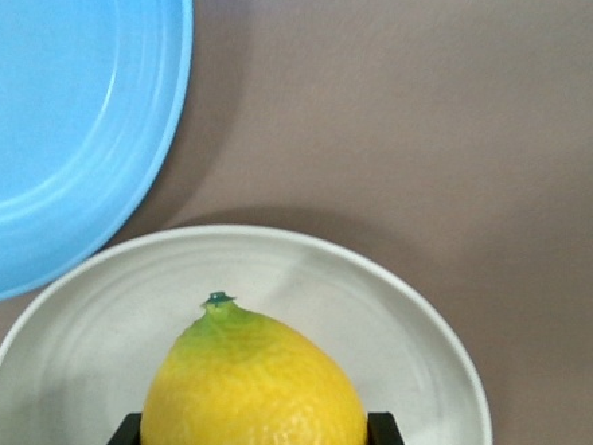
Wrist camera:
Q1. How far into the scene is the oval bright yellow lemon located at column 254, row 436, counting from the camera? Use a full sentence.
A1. The oval bright yellow lemon located at column 254, row 436 appears at a camera distance of 11.4 cm.

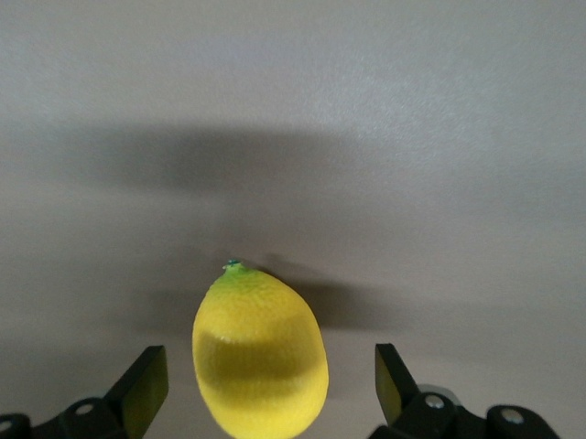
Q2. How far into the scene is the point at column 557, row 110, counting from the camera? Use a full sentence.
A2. The point at column 557, row 110 appears at a camera distance of 16.9 cm.

